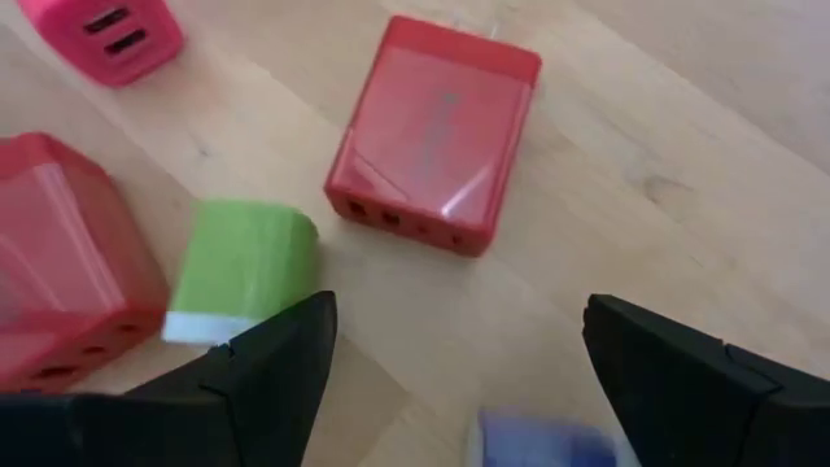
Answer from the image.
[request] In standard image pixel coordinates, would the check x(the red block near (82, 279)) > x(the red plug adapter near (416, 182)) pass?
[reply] No.
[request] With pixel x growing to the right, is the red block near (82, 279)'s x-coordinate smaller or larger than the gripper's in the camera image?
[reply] Smaller.
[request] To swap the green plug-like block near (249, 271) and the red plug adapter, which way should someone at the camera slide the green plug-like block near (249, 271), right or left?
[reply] Right.
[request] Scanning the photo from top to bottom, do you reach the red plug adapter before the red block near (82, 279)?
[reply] Yes.
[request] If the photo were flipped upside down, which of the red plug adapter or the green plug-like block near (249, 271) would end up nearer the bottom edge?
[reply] The red plug adapter.
